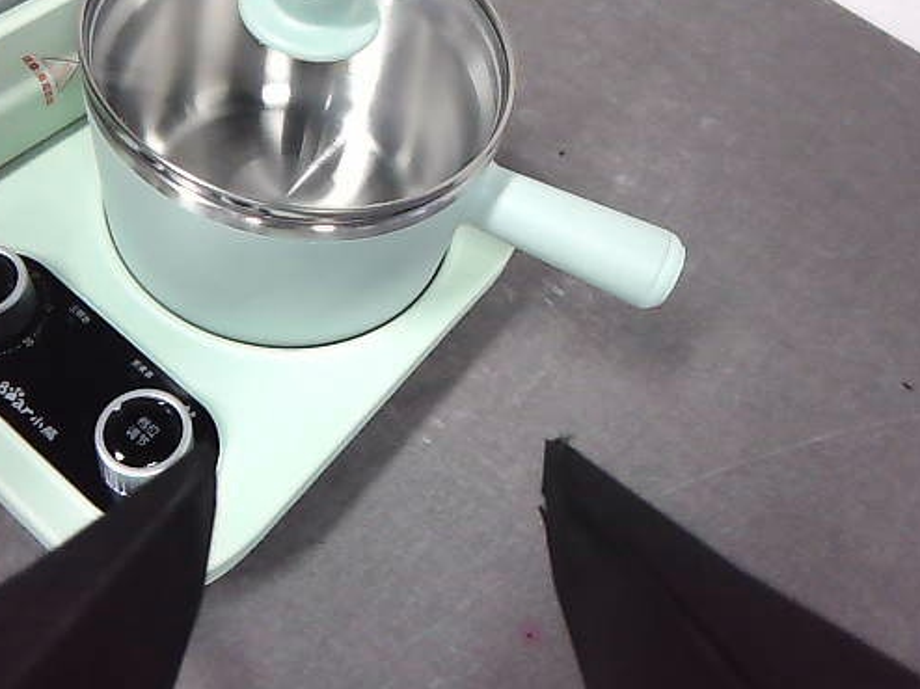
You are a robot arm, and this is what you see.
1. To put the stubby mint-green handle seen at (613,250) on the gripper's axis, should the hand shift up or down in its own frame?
down
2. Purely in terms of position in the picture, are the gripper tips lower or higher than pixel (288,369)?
lower
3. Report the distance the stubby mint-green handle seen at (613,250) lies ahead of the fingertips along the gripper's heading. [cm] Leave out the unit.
19.4
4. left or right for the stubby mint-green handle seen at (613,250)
right
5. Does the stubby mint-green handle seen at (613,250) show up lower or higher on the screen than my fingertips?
higher
